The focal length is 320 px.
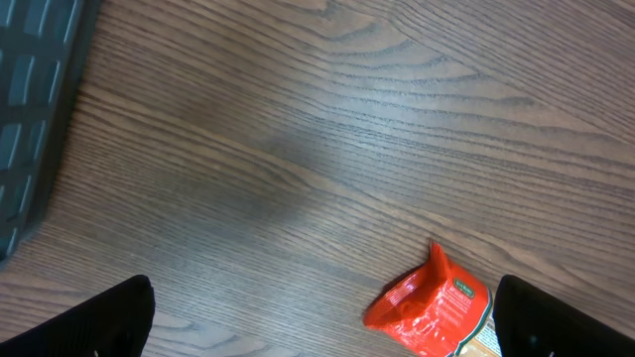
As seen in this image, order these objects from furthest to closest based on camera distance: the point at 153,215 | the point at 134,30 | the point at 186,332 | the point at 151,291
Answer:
the point at 186,332
the point at 153,215
the point at 134,30
the point at 151,291

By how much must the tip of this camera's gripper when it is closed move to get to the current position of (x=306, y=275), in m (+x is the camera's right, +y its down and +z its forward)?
(-0.011, 0.049, 0.184)

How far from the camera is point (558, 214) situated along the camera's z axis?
11.42 inches

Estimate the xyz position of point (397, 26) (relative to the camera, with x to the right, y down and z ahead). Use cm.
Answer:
(6.0, -11.7, 24.6)

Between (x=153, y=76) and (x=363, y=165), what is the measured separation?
0.174 metres

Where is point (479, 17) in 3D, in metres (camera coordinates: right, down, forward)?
(0.125, -0.127, 0.250)

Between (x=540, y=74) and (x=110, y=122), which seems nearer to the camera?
(x=110, y=122)

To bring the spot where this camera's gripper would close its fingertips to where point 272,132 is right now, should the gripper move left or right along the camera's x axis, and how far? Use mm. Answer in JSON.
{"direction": "left", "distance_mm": 36}

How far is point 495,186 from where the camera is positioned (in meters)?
0.279

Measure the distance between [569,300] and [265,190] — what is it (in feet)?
1.017

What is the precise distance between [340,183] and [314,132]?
48 mm

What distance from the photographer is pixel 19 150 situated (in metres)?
0.177

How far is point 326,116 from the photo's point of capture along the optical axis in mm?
254

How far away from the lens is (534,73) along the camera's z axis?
0.263 m

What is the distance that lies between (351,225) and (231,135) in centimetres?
12.3

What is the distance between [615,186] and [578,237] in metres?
0.055

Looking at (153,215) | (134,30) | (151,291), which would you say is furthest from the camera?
(153,215)

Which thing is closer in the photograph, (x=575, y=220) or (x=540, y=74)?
(x=540, y=74)

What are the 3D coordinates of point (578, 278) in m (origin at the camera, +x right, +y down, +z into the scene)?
(0.249, 0.095, 0.305)

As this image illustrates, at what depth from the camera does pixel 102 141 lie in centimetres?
24.3

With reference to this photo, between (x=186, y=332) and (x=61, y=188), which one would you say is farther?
(x=186, y=332)

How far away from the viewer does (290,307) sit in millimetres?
284

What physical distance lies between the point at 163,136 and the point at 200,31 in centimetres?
8.3

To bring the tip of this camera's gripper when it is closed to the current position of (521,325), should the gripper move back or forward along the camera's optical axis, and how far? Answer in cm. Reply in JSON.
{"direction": "back", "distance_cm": 1.7}

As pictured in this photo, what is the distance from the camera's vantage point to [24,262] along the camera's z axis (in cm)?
25.5

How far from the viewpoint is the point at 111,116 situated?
0.240 meters

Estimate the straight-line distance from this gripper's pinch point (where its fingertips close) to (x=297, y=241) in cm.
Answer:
17.9
